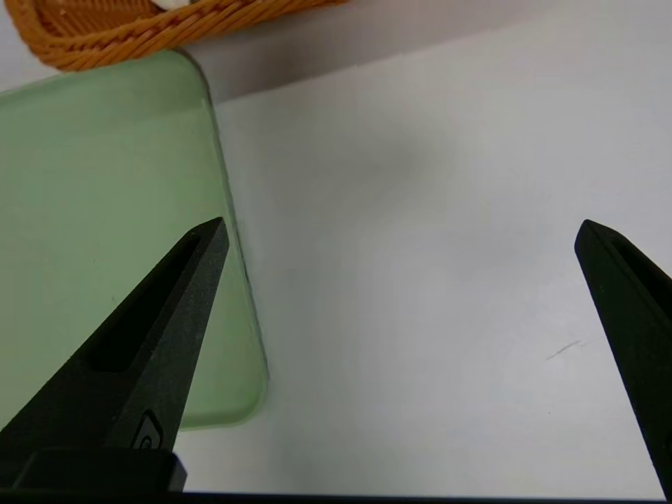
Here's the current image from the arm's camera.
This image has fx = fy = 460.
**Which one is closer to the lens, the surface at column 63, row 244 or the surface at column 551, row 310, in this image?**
The surface at column 551, row 310

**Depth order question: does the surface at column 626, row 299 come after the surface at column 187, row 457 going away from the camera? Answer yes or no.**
No

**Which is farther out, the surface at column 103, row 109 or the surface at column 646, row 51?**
The surface at column 103, row 109

